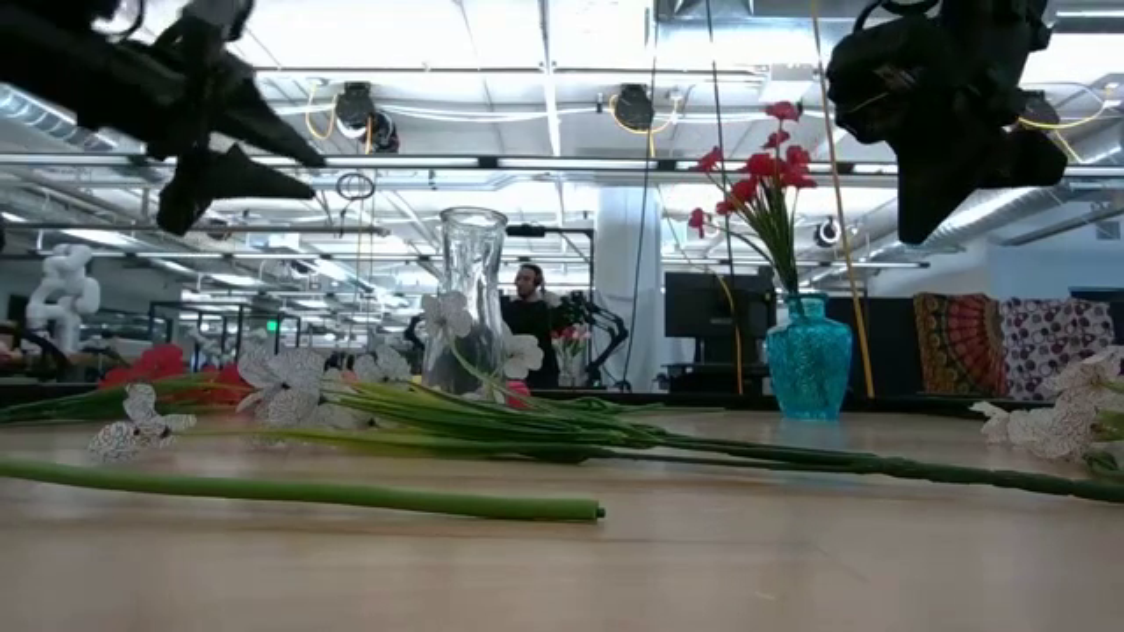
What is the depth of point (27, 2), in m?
0.361
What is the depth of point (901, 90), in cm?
34.4
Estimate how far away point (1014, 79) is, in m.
0.340
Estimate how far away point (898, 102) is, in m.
0.397
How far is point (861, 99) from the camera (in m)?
0.400
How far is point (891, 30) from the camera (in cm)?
31.1
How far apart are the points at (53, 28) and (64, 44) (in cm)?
1.2
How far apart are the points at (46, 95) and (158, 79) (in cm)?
7.2
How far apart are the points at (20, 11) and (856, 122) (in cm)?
55.9
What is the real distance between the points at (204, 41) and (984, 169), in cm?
47.8
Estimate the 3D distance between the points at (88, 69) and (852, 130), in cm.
52.1
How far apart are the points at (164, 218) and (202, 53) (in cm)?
14.6
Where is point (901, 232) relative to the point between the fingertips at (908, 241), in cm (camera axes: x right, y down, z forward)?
-0.4, -0.6, 0.0
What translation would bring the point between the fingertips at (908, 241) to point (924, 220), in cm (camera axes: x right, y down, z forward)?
0.2, -1.1, -1.2
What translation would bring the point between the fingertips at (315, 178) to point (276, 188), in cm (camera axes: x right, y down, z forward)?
-2.7, 0.9, -0.6
